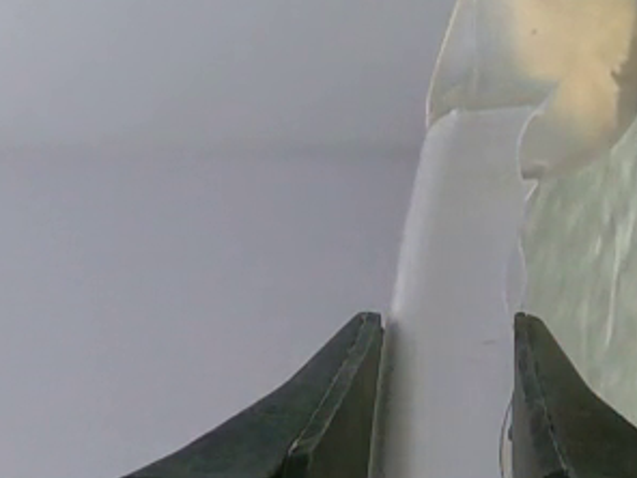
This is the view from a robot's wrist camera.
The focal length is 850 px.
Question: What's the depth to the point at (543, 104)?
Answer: about 16.9 cm

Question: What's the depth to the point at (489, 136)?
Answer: about 16.8 cm

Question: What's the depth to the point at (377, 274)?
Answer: about 96.9 cm

